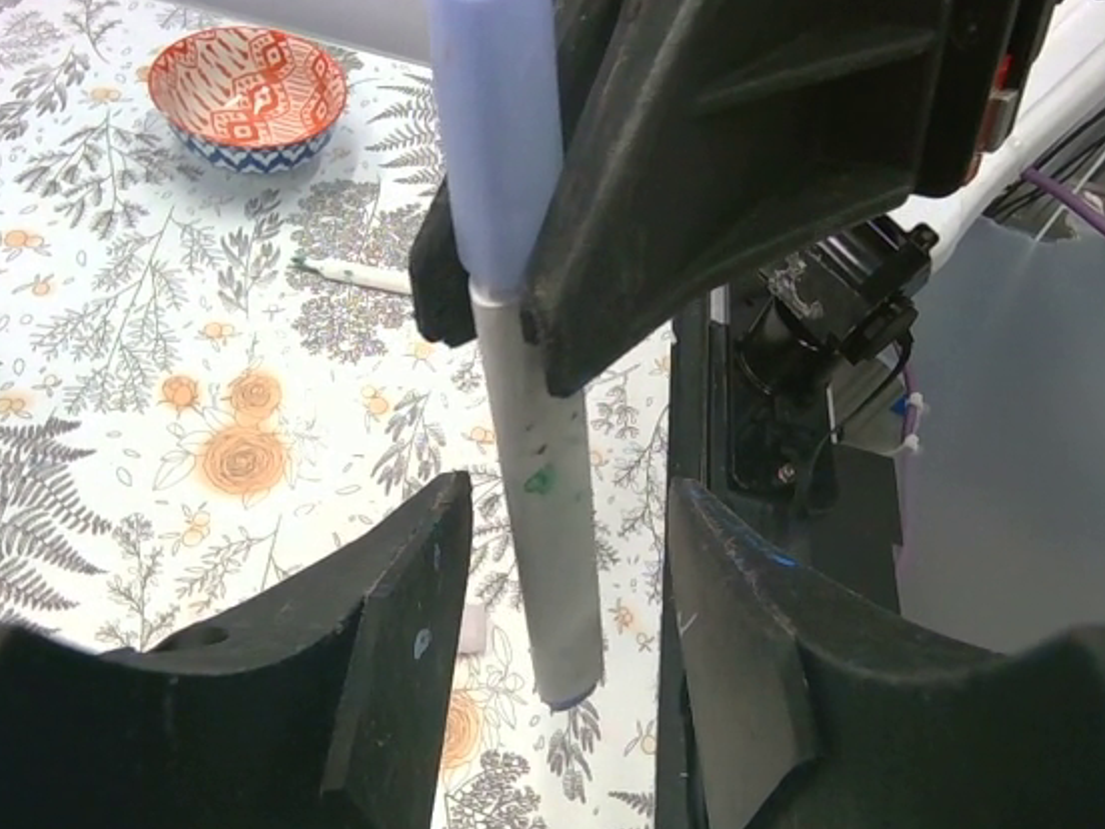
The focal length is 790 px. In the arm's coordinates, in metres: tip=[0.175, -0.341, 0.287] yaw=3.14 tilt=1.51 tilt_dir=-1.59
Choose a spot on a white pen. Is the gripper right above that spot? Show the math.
White pen: at (343, 271)
Going straight down, the gripper lands at: (567, 492)
Gap right in the picture ~ -0.092 m
Gap up in the picture ~ 0.283 m
Picture right, in the arm's axes = (cos(yaw), sin(yaw)) = (cos(3.14), sin(3.14)) = (-1.000, 0.002)
Picture up, in the arm's axes = (-sin(yaw), cos(yaw)) = (-0.002, -1.000)
Move = gap right * picture right + gap up * picture up = -0.092 * (-1.000, 0.002) + 0.283 * (-0.002, -1.000) = (0.091, -0.283) m
Target = tip + move = (0.175, -0.341) + (0.091, -0.283) = (0.266, -0.624) m
Length of the move = sqrt(0.091**2 + (-0.283)**2) = 0.297 m
Lined up (within 0.02 m)? 0.297 >= 0.02, so no
